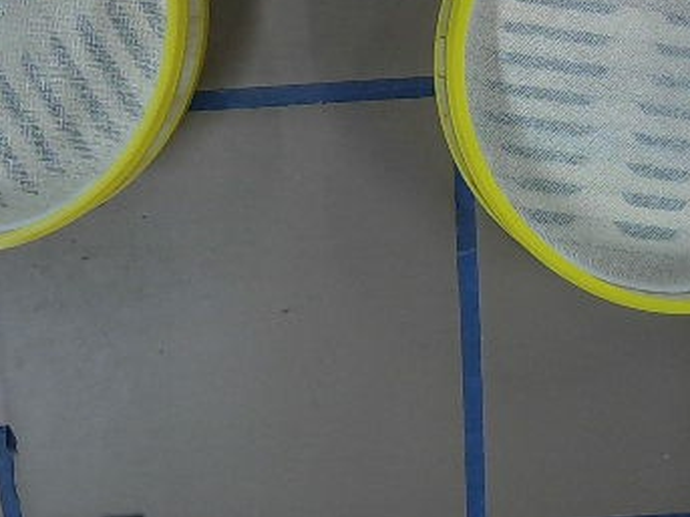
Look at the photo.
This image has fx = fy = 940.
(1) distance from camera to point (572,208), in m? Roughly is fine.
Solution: 0.44 meters or so.
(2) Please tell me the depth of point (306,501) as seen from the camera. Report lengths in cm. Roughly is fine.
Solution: Estimated at 51 centimeters.
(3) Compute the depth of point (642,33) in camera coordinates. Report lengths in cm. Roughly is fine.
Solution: The camera is 42 centimeters from point (642,33).
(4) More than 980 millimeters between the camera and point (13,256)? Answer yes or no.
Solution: no
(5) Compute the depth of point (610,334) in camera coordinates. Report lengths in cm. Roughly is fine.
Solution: Roughly 48 centimeters from the viewpoint.
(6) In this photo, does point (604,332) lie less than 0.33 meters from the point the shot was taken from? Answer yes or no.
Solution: no
